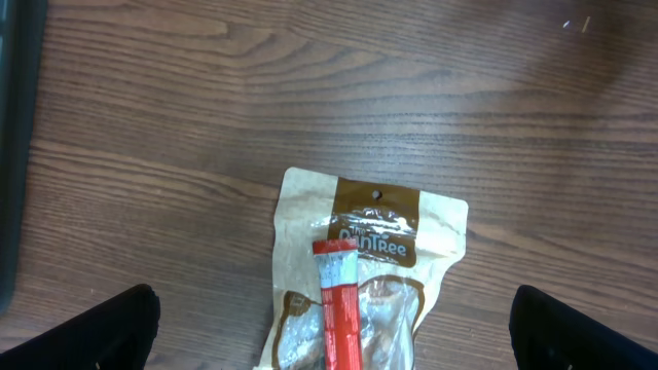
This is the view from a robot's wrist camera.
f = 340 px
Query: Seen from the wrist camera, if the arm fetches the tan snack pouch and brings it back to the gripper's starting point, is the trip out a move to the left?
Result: No
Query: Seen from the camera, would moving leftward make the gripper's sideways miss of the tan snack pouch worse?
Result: Yes
